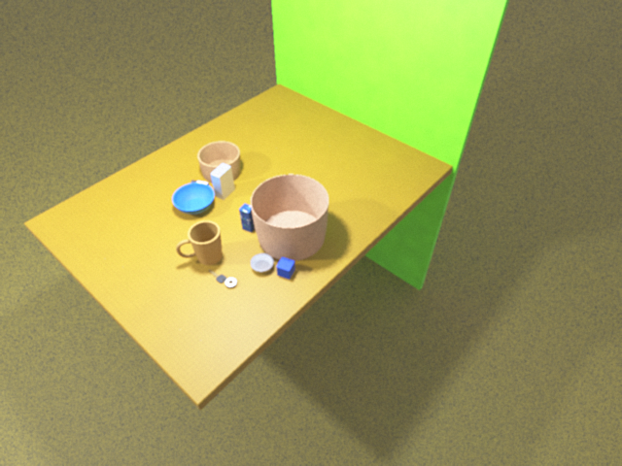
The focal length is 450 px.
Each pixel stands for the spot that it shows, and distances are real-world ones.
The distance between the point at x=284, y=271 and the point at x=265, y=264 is 6.6 centimeters.
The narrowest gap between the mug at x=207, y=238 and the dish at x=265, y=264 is 7.8 centimeters.
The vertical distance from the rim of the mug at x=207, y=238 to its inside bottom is 8.5 centimeters.
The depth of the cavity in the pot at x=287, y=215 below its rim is 12.3 centimeters.
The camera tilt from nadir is 43°.
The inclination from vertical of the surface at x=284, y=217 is 89°.
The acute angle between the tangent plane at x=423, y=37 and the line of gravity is 0°.
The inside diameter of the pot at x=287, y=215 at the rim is 18.4 centimeters.
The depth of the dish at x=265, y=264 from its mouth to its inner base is 1.6 centimeters.
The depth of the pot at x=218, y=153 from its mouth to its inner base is 6.2 centimeters.
